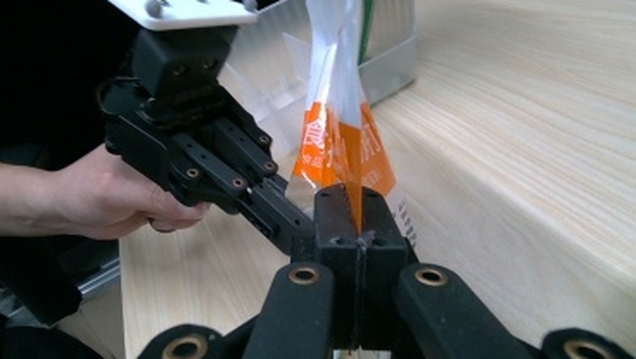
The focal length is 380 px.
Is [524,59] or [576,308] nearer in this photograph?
[576,308]

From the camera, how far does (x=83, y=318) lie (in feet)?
1.302

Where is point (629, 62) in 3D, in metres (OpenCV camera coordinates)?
(0.257, -0.096, 0.318)

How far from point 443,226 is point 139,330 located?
0.226m

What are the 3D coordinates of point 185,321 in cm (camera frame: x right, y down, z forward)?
(-9.2, 10.0, 25.7)

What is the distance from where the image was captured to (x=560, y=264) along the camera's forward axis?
211 mm

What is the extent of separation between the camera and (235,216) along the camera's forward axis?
12.69 inches

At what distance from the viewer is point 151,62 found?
181mm

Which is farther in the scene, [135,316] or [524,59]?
[524,59]

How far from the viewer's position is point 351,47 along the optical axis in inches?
3.49

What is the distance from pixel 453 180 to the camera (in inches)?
11.04

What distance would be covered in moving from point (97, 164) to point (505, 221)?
0.870ft

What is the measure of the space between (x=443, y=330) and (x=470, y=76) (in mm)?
363

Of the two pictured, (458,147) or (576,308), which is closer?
(576,308)

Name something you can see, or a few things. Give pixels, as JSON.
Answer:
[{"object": "pouch", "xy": [339, 142]}]

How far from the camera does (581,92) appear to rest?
30.9 centimetres

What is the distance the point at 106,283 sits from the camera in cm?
124.6

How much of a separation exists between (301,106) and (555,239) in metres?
0.215
